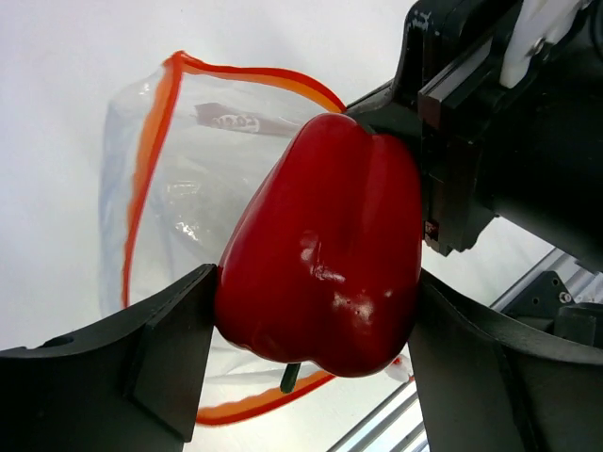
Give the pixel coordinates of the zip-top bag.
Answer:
[155, 179]

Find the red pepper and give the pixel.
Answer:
(325, 254)

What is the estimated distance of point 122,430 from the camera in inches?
2.95

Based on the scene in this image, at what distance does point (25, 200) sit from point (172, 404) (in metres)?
0.310

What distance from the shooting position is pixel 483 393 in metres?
0.076

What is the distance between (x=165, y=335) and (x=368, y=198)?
2.78 inches

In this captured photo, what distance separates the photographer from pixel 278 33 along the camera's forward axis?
0.401 m

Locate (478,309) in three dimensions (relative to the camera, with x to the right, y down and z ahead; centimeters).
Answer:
(4.5, 2.2, 9.5)

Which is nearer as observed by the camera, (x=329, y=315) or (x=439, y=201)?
(x=329, y=315)

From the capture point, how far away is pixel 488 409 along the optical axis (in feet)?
0.243

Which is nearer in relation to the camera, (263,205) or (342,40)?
(263,205)

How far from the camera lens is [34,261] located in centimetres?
31.3

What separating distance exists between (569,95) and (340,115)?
67 millimetres

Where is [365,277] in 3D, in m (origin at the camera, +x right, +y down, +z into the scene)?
(0.017, 0.015, 0.108)

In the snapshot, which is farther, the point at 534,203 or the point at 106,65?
the point at 106,65

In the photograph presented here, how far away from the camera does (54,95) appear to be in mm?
334

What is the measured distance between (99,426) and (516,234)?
492 mm

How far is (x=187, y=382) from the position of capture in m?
0.110

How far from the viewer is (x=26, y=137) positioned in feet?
1.061
